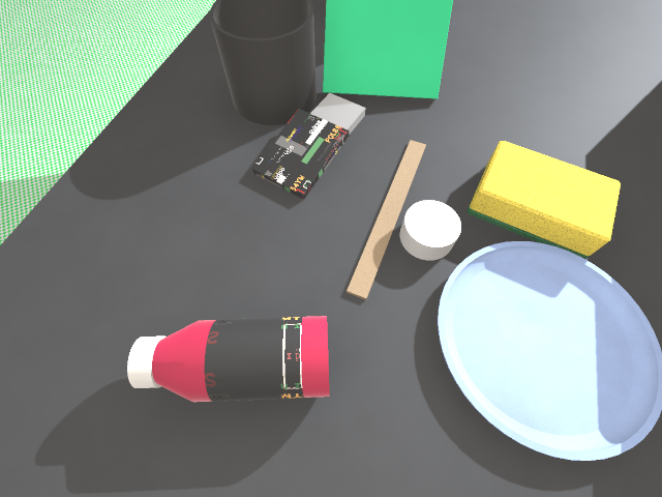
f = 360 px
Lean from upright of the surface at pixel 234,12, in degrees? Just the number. 0
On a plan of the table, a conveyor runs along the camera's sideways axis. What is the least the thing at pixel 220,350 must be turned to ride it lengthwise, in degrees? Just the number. 2
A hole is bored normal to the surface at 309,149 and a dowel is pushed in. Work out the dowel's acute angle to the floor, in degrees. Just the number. 81
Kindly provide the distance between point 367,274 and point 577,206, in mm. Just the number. 164
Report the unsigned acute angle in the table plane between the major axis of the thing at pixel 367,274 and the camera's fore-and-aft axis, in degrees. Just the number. 22
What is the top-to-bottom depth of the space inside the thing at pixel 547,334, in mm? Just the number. 9
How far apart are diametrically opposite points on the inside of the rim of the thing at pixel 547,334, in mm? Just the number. 137
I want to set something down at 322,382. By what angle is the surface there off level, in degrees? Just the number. 52
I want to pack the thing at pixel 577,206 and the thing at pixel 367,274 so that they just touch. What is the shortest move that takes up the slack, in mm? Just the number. 51
